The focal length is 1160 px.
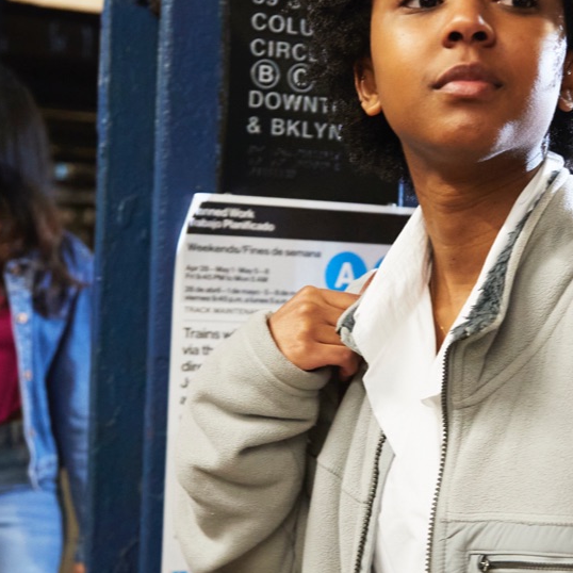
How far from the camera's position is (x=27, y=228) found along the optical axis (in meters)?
2.88

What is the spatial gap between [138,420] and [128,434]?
3 cm

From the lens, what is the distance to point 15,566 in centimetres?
270

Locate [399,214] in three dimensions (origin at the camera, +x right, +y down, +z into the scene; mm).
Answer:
(180, -113, 1837)

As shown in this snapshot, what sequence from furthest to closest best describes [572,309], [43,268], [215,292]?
[43,268]
[215,292]
[572,309]

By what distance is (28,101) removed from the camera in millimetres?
3002

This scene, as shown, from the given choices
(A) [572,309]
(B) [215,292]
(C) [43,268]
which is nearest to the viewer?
(A) [572,309]

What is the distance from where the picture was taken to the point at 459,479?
1122 mm

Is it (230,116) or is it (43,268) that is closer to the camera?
(230,116)

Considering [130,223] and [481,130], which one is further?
[130,223]

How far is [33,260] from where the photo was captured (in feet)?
9.33

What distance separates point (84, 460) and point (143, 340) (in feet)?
3.31

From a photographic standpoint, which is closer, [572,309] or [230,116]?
[572,309]

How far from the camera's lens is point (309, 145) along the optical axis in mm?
1816

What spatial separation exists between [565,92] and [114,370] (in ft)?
3.08

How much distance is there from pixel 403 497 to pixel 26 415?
1687 millimetres

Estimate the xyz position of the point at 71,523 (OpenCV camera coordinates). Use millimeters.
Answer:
(-1477, 1638, 8068)

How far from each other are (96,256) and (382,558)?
89cm

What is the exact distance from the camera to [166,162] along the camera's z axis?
1.77 meters

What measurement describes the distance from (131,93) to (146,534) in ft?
2.34

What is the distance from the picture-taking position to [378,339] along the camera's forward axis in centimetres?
127

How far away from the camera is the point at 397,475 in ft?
4.03

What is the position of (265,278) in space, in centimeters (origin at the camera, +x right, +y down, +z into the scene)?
(-3, -1, 178)
